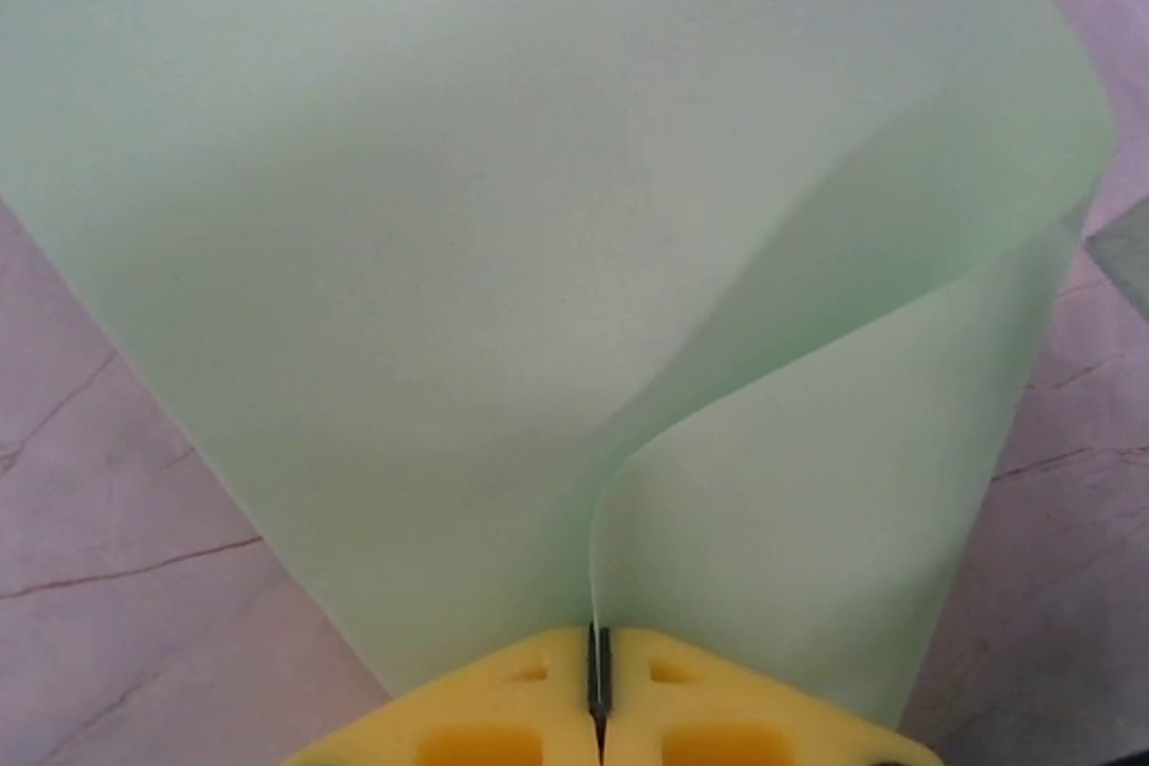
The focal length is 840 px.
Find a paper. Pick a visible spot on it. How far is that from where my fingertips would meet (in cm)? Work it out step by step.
Where the fingertips would meet: at (601, 676), depth ≈ 9.3 cm
Paper: at (513, 195), depth ≈ 8.3 cm
Forward = object depth − fingertip depth = 8.3 − 9.3 = -1.0 cm
Right of the fingertips ≈ -0.9 cm
Down from the fingertips ≈ -5.1 cm
Distance = √(forward² + right² + down²) = √((-1.0)² + (-0.9)² + (-5.1)²) = 5.3 cm
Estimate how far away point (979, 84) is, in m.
0.098
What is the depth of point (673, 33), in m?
0.085
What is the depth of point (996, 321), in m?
0.104
